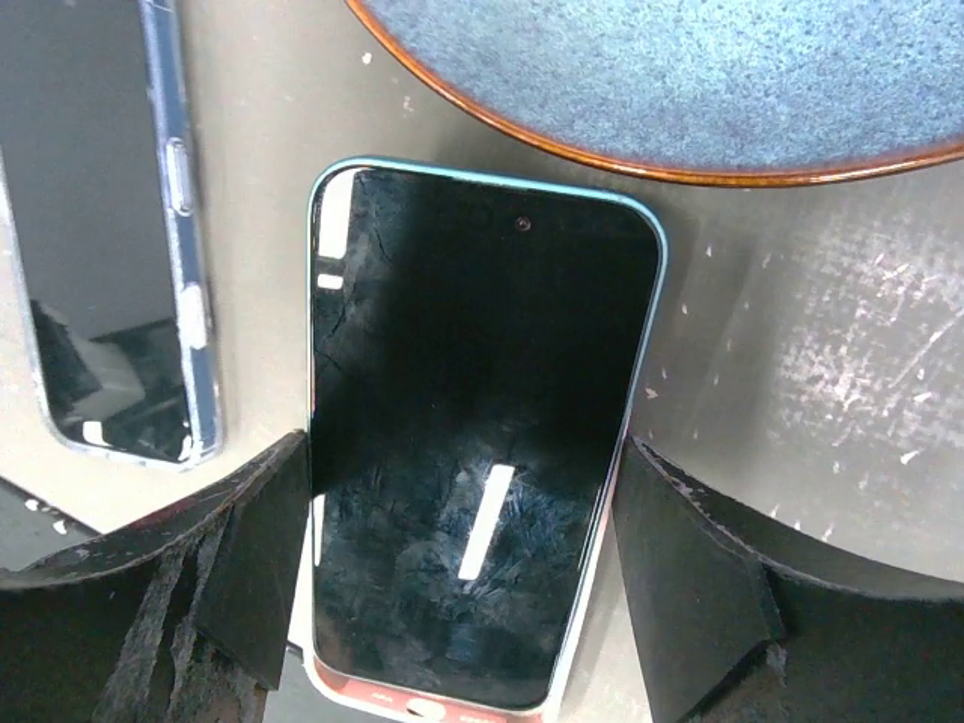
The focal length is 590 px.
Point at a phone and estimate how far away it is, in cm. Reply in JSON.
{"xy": [484, 305], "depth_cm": 12.2}
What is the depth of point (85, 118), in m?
0.173
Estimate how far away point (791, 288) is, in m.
0.129
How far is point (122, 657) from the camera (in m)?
0.063
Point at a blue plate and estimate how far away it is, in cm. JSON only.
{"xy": [695, 91], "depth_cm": 10.8}
